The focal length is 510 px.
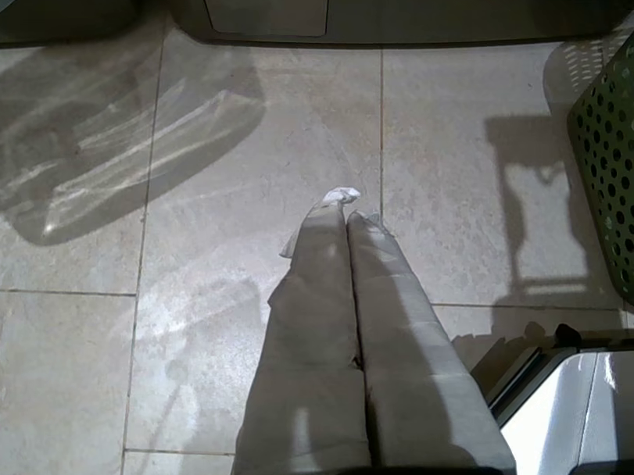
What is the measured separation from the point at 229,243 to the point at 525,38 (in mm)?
524

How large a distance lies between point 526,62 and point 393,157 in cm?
25.3

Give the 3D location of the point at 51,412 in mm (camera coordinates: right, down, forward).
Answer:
(-354, 234, 660)

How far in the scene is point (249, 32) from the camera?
733 millimetres

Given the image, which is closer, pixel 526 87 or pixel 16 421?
pixel 16 421

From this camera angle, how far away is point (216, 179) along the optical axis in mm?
730

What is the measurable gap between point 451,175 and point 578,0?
276 millimetres

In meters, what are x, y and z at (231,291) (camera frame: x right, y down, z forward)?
(-0.117, 0.074, 0.699)

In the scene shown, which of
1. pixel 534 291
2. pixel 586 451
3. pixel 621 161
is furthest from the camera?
pixel 534 291

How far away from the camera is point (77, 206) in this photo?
71.6cm

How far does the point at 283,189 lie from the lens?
729mm

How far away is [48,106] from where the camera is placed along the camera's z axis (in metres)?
0.745

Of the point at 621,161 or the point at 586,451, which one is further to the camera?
the point at 621,161

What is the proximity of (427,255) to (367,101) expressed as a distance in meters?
0.242

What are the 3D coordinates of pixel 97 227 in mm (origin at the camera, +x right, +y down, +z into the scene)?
(-311, -14, 711)

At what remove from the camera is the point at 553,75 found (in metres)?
0.771

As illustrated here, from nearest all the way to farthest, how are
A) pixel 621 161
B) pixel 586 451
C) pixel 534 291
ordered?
1. pixel 586 451
2. pixel 621 161
3. pixel 534 291

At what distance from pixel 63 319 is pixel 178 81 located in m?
0.381

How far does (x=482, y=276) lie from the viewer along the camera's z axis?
70.9 cm

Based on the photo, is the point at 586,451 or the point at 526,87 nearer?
the point at 586,451

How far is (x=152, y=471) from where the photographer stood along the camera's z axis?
64.8cm

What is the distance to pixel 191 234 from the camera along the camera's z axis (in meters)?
0.713

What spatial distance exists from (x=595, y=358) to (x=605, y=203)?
30.8 centimetres
